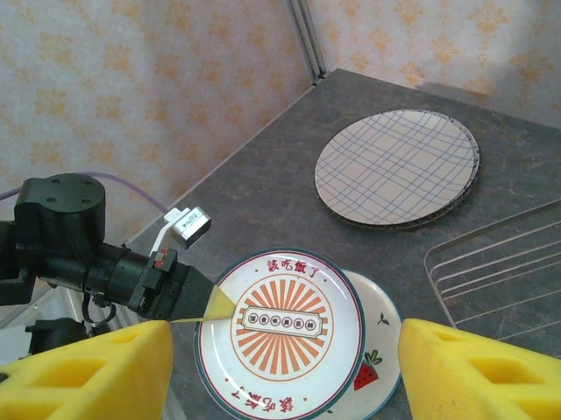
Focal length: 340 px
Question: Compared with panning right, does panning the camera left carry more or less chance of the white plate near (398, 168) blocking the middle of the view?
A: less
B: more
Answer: A: less

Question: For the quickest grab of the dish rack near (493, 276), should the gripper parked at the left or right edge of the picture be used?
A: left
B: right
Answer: B: right

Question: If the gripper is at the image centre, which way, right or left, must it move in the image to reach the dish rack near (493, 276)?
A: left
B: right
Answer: B: right

